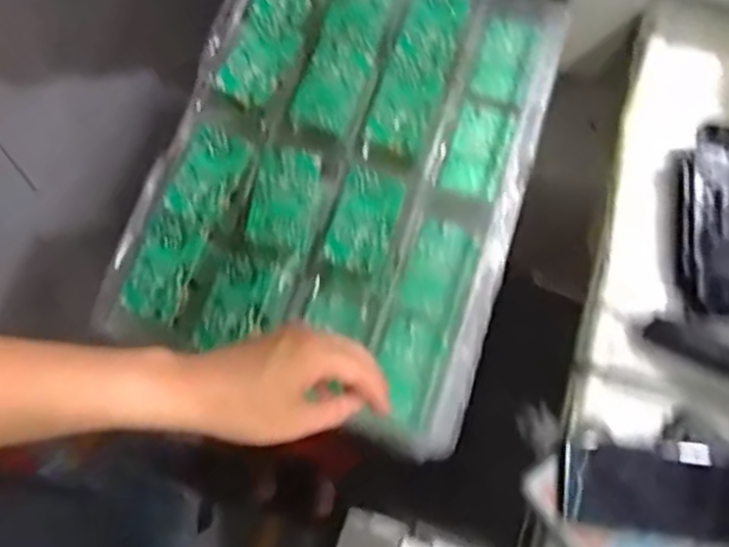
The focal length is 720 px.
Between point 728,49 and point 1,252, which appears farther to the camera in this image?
point 1,252

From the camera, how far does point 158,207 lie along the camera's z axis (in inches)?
28.08

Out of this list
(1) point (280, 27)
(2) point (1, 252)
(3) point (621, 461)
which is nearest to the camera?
(3) point (621, 461)

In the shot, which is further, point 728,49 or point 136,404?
point 728,49

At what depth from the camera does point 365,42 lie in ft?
2.466

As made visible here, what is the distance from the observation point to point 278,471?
1.386 m

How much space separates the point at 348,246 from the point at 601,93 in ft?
1.713

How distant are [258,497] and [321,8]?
0.946m

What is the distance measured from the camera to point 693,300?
698 mm

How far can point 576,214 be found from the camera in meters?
1.035

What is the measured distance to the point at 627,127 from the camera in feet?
2.596

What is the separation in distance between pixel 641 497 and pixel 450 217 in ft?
1.003

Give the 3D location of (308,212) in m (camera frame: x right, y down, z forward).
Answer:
(-0.056, -0.062, 0.716)

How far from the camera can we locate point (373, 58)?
0.748 metres

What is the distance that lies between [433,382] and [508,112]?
0.297 m

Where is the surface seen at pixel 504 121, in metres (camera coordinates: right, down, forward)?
(0.150, -0.164, 0.763)

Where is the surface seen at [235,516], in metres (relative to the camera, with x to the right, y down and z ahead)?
(-0.239, 0.445, 1.383)

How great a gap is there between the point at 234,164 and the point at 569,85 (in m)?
0.559

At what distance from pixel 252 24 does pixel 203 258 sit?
260 mm

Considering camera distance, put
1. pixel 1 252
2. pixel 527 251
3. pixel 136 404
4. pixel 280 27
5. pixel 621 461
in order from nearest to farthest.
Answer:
pixel 136 404, pixel 621 461, pixel 280 27, pixel 527 251, pixel 1 252

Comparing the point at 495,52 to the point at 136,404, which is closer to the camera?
the point at 136,404

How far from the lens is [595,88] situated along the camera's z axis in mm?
1020

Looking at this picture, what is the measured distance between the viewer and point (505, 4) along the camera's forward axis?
2.564 ft
